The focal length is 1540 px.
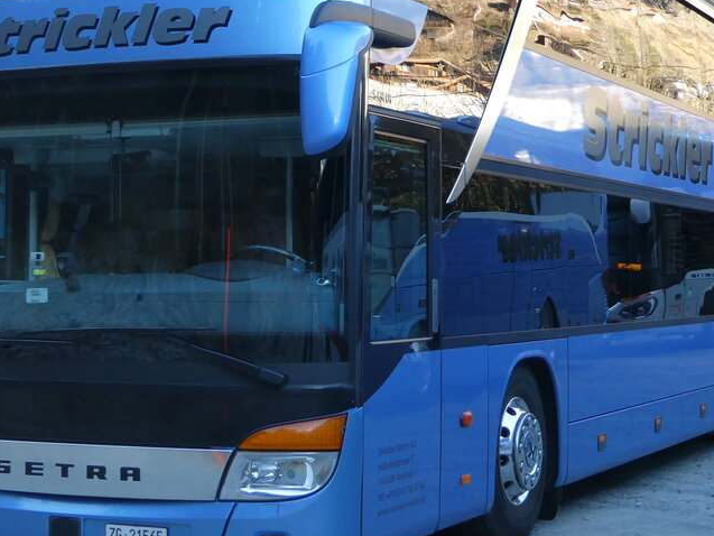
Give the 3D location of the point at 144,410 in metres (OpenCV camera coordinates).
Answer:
(-0.90, 0.60, 6.54)

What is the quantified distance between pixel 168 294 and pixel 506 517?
2766mm

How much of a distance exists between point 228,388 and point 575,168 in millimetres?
3632

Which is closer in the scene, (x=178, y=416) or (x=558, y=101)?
(x=178, y=416)

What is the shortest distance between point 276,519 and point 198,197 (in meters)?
1.39

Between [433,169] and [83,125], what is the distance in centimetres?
173

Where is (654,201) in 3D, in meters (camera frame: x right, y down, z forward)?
(2.07, -0.47, 10.80)

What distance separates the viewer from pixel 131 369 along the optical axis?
258 inches

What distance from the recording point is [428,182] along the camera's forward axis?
24.3 feet

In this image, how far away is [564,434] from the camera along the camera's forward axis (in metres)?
9.17

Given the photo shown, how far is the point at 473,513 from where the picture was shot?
7.93 meters

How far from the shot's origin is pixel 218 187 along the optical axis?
21.4 feet

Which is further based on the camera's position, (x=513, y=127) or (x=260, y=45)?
(x=513, y=127)

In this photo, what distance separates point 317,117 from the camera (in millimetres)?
5637

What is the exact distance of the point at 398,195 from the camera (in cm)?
707

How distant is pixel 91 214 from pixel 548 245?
10.7ft

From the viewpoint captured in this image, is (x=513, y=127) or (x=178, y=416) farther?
(x=513, y=127)

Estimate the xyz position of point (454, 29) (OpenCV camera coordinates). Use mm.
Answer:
(491, -1200, 7755)

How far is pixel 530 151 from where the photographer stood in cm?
875

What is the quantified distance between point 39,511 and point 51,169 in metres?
1.50

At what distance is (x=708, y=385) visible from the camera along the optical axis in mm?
12528
